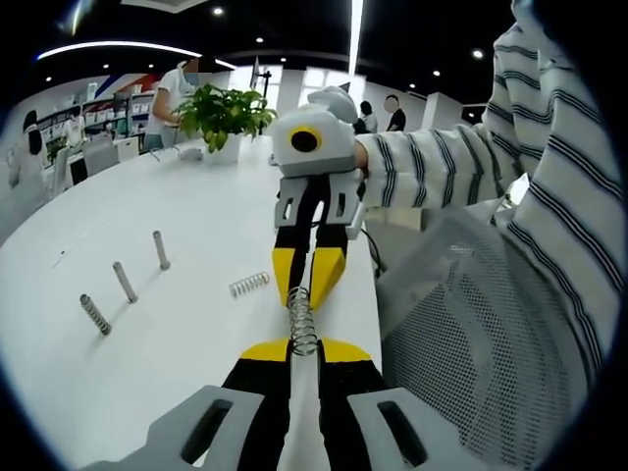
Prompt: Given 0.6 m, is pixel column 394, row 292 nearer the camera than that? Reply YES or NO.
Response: YES.

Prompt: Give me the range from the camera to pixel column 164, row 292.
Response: 0.216 m.

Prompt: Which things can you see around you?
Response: I can see a white table with metal springs and upright pins, a potted plant, two grippers with yellow and black fingers, a mesh-backed chair, a person's striped sleeve, and several people in the background.

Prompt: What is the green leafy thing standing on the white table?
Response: A potted plant.

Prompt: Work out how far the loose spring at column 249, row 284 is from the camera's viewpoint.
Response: 0.257 m.

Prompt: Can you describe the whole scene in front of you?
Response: You are at a white table in a bright, open room with a dark ceiling and several people in the background. Someone in a striped top is using another gripper with yellow and black fingers, and a coil spring is held between it and your own gripper. A few upright pins and another spring are on the table.

